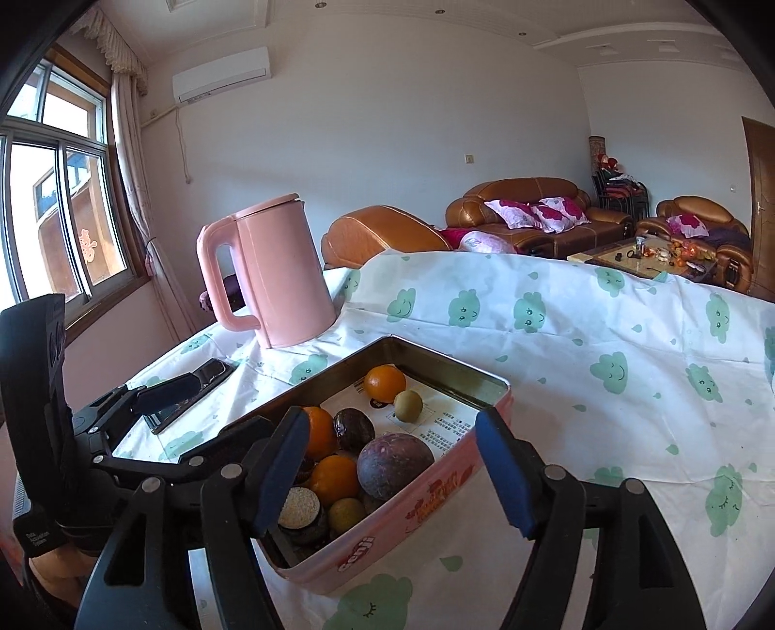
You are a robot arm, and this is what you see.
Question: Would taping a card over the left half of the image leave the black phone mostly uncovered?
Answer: No

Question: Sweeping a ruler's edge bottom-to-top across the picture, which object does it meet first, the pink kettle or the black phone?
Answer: The black phone

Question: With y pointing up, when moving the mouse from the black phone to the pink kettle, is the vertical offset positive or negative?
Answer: Positive

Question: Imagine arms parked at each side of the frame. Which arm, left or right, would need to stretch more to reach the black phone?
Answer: Right

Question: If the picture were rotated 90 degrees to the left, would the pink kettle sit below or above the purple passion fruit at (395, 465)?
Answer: Below

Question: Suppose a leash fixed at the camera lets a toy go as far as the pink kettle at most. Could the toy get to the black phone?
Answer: Yes

